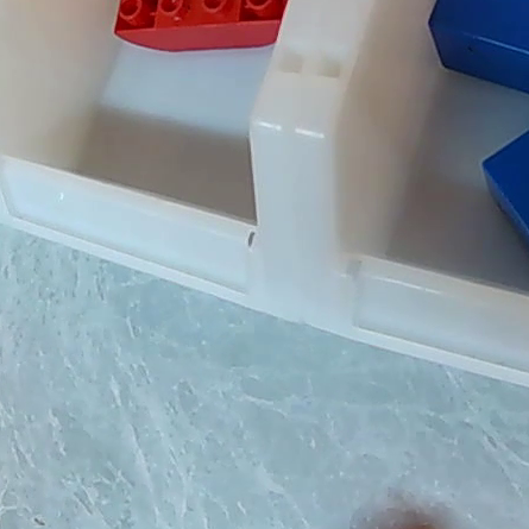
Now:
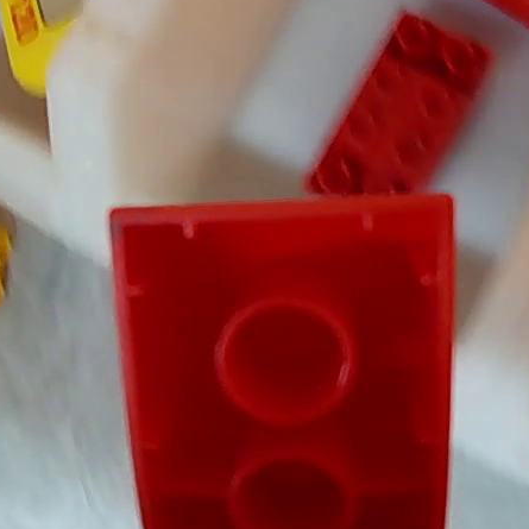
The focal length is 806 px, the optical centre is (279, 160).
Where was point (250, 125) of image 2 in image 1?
[116, 91]
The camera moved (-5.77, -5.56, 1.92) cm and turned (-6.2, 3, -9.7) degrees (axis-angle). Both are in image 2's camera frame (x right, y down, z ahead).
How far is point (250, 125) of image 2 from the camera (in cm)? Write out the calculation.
In image 1: (116, 91)
Lens distortion: small
Without the rotation = (116, 91) rotated by (6.2, -3, 9.7) degrees = (90, -30)
Parallax in x = 90 − 250 = -160 px
Pixels from centre = 90 − 279 = -189 px
Depth = (focal length × move right − pixels from centre × move ahead) / parallax = (806 × (-5.77) − (-189) × 1.92) / (-160) = (-4650.62 − (-362.88)) / (-160) = -4287.74 / (-160) = 26.8 cm
